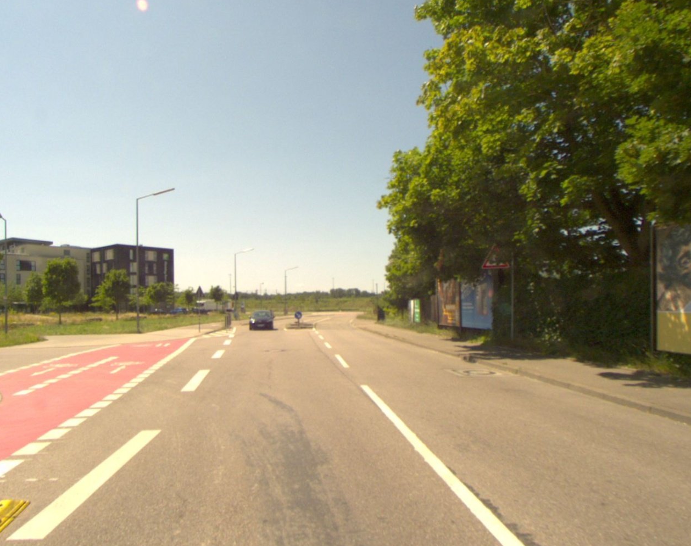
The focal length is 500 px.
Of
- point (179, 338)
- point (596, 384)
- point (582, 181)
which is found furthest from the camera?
point (179, 338)

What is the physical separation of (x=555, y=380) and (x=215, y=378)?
7359 millimetres

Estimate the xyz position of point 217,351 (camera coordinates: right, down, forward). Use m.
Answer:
(-4.97, 2.98, 18.34)

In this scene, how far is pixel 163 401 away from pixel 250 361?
6073mm

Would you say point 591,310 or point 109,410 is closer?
point 109,410

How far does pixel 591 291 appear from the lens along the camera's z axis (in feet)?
46.2

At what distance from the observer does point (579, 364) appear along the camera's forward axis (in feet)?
42.6

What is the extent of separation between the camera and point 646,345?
1171 centimetres

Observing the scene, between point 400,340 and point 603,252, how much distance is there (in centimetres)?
1074

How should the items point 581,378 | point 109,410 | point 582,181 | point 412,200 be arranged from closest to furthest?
point 109,410
point 581,378
point 582,181
point 412,200

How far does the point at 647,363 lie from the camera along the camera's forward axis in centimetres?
1158

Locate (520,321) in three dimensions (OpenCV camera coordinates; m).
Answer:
(5.56, 1.66, 17.26)

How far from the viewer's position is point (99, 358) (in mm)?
15819

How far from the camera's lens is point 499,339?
58.3ft

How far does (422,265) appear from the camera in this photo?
18399mm

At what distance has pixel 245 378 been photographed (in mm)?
11194

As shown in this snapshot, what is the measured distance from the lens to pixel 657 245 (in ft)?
37.4

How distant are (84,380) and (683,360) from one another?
12784 millimetres

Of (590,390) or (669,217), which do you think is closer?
(669,217)

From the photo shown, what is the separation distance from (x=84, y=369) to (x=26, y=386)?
2719 mm

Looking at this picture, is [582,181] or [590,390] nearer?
[590,390]

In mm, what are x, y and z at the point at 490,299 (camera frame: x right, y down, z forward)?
(5340, 1097, 20034)

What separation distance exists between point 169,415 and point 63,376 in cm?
630
